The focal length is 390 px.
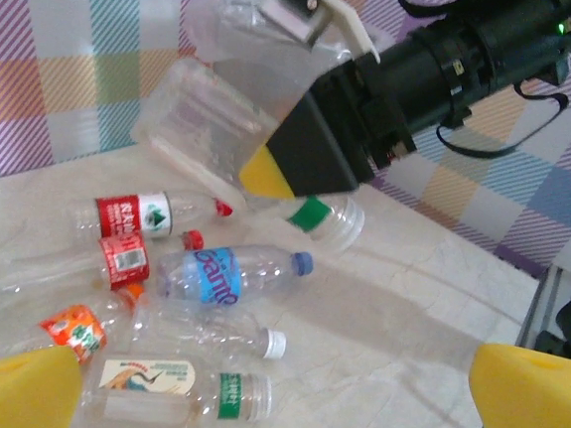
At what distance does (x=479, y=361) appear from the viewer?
0.303 ft

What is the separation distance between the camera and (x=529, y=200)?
0.72 meters

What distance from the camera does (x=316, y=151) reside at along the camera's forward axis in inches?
8.24

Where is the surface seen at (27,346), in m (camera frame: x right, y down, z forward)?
(-0.223, 0.114, 0.324)

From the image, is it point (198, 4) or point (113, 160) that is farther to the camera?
point (113, 160)

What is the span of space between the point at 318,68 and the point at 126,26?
36.3cm

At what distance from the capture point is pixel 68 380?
0.280ft

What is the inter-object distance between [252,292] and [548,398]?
419 mm

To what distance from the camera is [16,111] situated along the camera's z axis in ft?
1.87

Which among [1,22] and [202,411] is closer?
[202,411]

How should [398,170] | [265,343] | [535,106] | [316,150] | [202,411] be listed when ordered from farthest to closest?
[398,170] → [535,106] → [265,343] → [202,411] → [316,150]

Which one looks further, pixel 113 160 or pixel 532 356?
pixel 113 160

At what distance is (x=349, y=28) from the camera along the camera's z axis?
0.21 m

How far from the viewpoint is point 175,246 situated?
0.53 meters

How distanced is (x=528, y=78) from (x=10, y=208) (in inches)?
24.15

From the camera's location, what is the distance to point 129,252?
1.437ft

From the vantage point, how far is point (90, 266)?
1.405ft

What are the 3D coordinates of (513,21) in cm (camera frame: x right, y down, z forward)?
(12.0, -10.1, 20.9)

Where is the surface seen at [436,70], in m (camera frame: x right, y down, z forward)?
(0.083, -0.079, 0.217)

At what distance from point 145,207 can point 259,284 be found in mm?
182

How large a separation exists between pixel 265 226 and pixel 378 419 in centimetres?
32.3

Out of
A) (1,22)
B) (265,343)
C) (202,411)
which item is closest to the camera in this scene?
(202,411)

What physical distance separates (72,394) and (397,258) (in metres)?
0.60
